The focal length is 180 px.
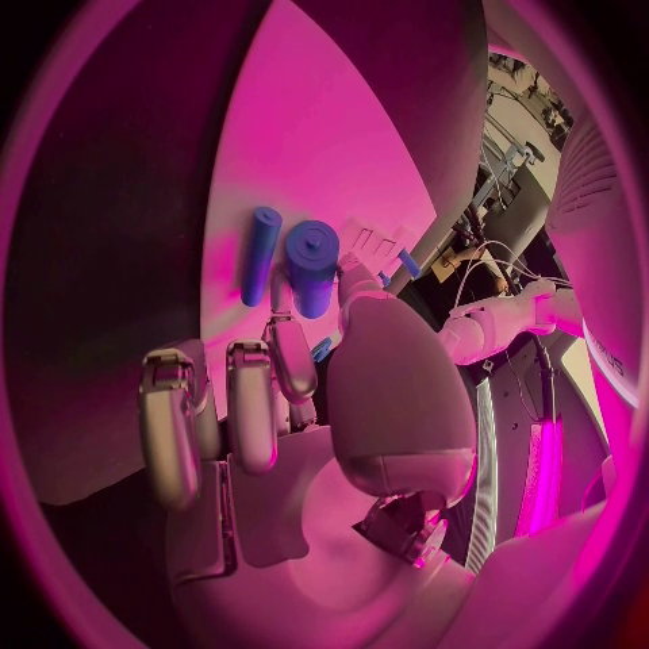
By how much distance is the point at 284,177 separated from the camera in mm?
81

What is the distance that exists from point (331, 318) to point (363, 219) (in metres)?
0.161

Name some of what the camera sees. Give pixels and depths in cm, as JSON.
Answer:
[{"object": "short blue cylinder", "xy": [313, 268], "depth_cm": 11.1}, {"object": "longer blue peg", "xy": [260, 256], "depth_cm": 8.8}]

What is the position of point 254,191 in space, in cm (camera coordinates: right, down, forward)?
(-3.2, -5.2, 7.7)

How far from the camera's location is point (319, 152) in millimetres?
82

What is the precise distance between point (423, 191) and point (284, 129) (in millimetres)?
212

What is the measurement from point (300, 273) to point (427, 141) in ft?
0.544

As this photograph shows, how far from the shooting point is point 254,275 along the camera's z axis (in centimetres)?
9.5

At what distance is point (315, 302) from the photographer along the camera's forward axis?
13.7 centimetres

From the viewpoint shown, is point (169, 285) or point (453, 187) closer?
point (169, 285)

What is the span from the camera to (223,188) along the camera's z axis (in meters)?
0.066

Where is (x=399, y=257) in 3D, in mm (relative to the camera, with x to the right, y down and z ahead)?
(133, -89, 280)

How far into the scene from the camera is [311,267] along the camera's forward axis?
11.1cm

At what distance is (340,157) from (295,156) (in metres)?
0.032

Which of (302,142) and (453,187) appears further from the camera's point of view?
(453,187)

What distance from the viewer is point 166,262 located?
0.232ft

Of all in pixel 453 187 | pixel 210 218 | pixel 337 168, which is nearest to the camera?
pixel 210 218

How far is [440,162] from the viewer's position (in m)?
0.166
